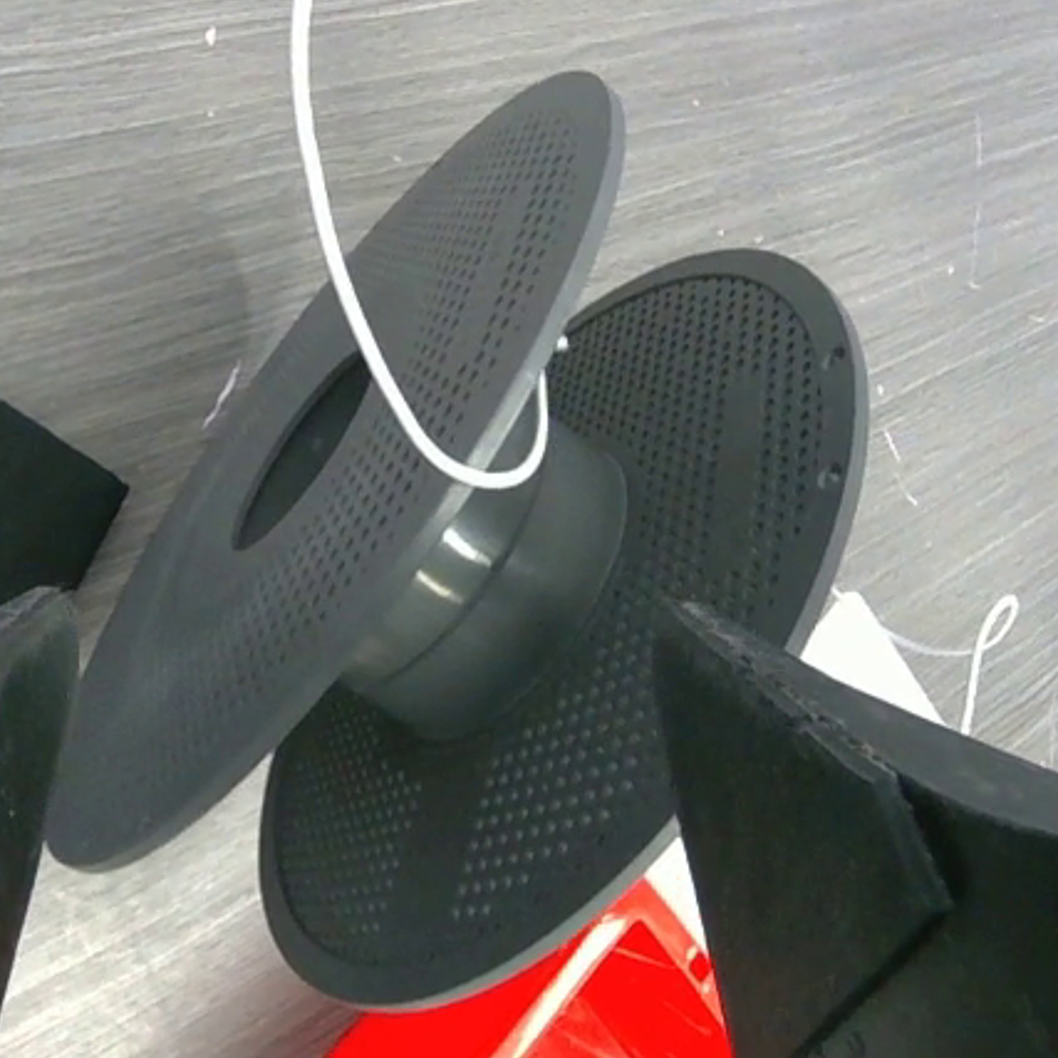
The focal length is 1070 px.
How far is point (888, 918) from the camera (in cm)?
8.1
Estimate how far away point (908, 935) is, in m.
0.08
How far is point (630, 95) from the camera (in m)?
0.44
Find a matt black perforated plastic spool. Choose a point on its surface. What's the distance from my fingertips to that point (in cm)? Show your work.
Where the fingertips would meet: pixel (360, 618), depth ≈ 14.9 cm
Matt black perforated plastic spool: pixel (447, 848), depth ≈ 21.9 cm
Ahead = object depth - fingertip depth = 21.9 - 14.9 = 7.0 cm
Right of the fingertips ≈ 1.6 cm
Down from the fingertips ≈ 5.5 cm
Straight-line distance = √(ahead² + right² + down²) = √(7.0² + 1.6² + 5.5²) = 9.0 cm
